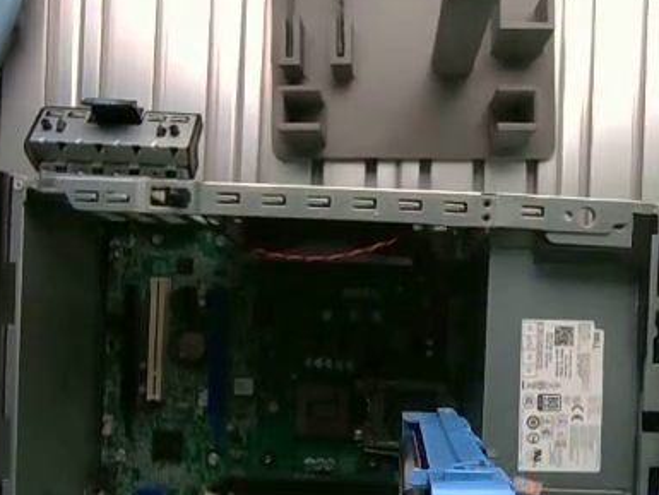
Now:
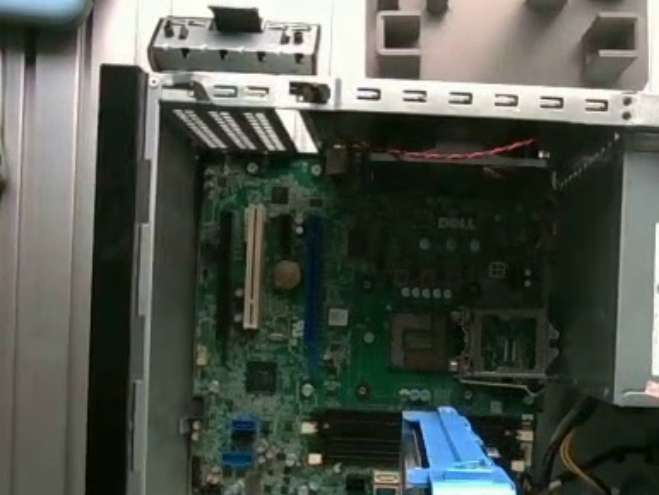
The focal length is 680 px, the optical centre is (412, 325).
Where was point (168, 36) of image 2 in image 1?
[46, 129]
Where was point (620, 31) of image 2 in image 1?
[521, 103]
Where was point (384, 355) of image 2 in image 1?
[289, 424]
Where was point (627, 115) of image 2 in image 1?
[487, 216]
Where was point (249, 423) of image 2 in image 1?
[154, 492]
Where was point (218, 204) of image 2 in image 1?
[123, 275]
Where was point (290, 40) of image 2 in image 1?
[166, 132]
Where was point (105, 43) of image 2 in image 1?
[14, 112]
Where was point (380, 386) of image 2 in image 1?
[286, 454]
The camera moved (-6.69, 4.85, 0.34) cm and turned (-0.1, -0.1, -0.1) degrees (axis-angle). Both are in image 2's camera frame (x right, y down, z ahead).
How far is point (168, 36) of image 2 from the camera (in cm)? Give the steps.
Match in image 1: (46, 129)
Lens distortion: small
Corrected for the turn = (46, 129) rotated by (0.1, 0.1, 0.1) degrees = (48, 127)
Parallax in x = 48 - 168 = -120 px
Pixels from centre = 48 - 412 = -364 px
Depth = (focal length * move right - pixels from centre * move ahead) / parallax = (680 * (-6.69) - (-364) * 0.34) / (-120) = (-4549.2 - (-123.76)) / (-120) = -4425.44 / (-120) = 36.9 cm
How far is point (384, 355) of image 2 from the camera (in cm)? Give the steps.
Match in image 1: (289, 424)
Lens distortion: small
Corrected for the turn = (289, 424) rotated by (0.1, 0.1, 0.1) degrees = (290, 423)
Parallax in x = 290 - 384 = -94 px
Pixels from centre = 290 - 412 = -122 px
Depth = (focal length * move right - pixels from centre * move ahead) / parallax = (680 * (-6.69) - (-122) * 0.34) / (-94) = (-4549.2 - (-41.48)) / (-94) = -4507.72 / (-94) = 48.0 cm
